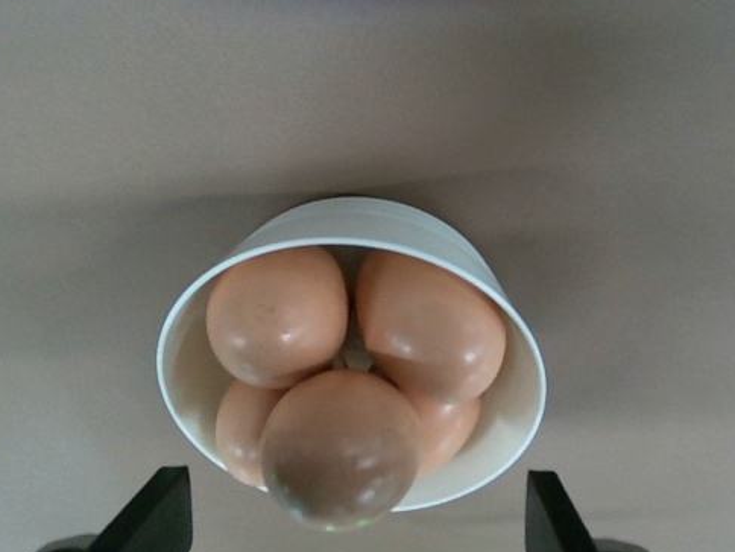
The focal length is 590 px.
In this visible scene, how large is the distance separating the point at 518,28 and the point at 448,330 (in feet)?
0.28

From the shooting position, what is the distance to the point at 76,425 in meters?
0.27

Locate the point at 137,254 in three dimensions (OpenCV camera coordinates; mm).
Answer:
(-82, -8, 215)

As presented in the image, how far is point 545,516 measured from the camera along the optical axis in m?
0.12

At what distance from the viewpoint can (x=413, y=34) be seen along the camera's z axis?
0.534ft

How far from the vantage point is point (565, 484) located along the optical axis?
274 millimetres

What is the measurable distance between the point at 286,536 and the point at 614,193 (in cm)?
24.5

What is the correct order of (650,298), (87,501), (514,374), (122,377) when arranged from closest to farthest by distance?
(514,374), (650,298), (122,377), (87,501)

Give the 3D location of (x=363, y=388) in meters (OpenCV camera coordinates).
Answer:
(-0.001, 0.031, 0.163)

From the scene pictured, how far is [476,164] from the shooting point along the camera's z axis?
0.18 m

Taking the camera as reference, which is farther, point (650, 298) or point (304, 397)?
point (650, 298)

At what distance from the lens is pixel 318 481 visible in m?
0.15

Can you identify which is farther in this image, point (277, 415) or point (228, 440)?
point (228, 440)

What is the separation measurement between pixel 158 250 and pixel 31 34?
2.99 inches

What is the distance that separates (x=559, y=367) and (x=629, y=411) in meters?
0.04

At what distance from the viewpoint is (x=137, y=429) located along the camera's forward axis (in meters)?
0.27

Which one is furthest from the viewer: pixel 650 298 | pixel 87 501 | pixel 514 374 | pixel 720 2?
pixel 87 501

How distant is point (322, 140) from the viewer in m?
0.18

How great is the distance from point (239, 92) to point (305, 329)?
2.89 inches

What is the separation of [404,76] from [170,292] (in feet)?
0.39

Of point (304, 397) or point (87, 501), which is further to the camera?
point (87, 501)

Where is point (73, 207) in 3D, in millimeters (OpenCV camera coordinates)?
(-100, -23, 205)

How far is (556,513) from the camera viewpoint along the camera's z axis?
0.12 m
